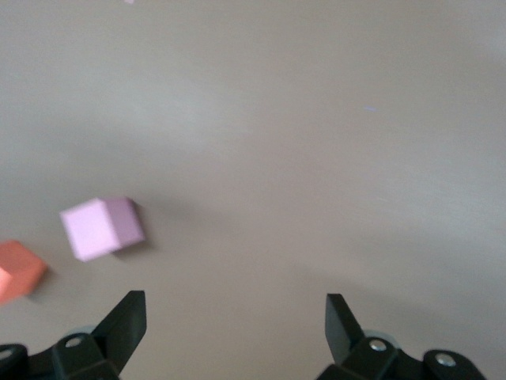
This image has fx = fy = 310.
What offset, measured in the gripper's frame, separates the fingertips from the loose pink block near (103,228)?
(A) right: 17.9 cm, up: 0.0 cm and forward: 21.4 cm
(B) left: 17.9 cm, up: 0.0 cm and forward: 21.4 cm
(B)
What distance along the pointing axis separates the jaws from the orange block near (17,271)?
(A) 5.8 cm
(B) 24.8 cm
(C) 51.1 cm
(D) 12.0 cm
(B)
Tell me which way, left or right, the TCP should go for the orange block near (17,271).
(A) left
(B) right
(A)
